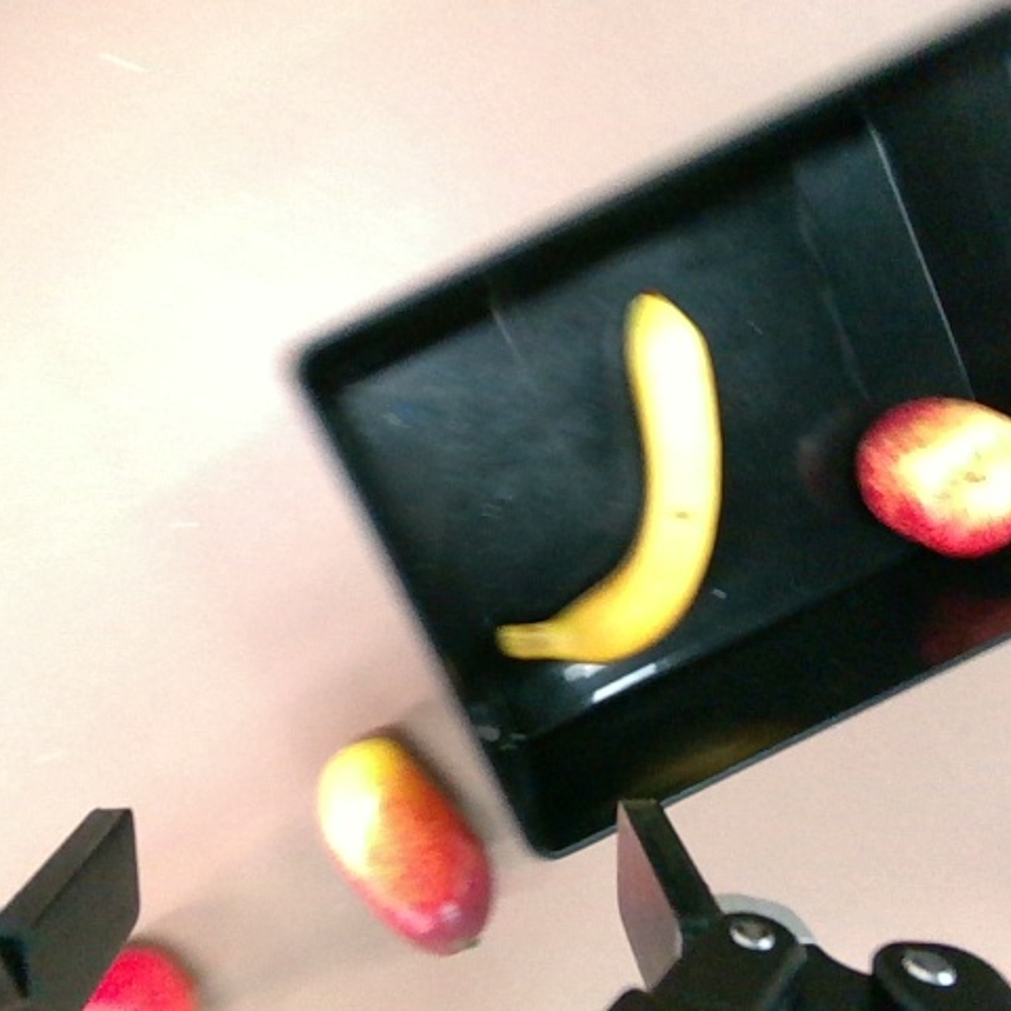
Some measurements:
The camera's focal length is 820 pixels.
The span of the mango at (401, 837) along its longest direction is 11.7 centimetres.
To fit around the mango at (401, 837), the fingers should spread 6.5 centimetres.
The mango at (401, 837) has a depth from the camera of 39.7 centimetres.
